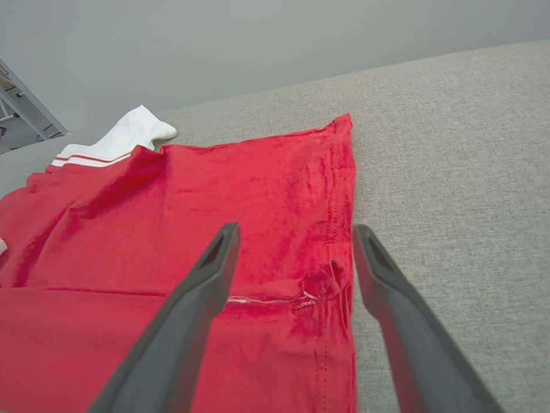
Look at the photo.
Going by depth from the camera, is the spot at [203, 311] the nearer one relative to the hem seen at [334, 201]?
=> yes
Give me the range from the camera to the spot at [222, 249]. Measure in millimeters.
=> 91 millimeters
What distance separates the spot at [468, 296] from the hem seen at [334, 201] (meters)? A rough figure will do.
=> 0.09 meters
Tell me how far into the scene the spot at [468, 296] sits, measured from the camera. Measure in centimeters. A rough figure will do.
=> 15 centimeters
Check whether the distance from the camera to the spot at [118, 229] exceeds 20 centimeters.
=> yes
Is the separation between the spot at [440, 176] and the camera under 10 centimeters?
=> no
